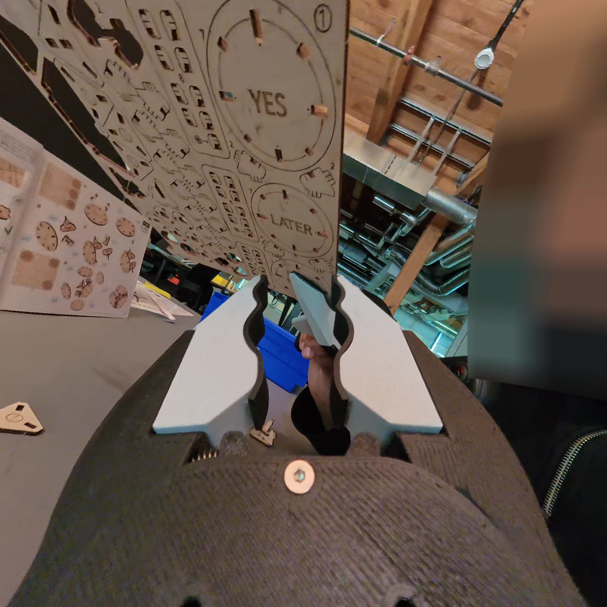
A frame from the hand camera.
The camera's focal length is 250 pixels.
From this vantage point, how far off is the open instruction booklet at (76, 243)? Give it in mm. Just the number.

311

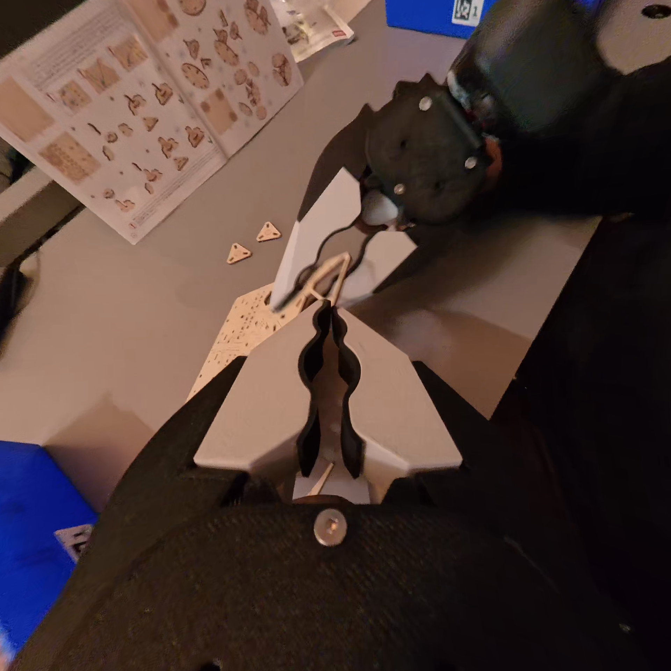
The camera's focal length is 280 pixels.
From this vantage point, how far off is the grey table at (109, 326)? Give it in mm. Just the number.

325

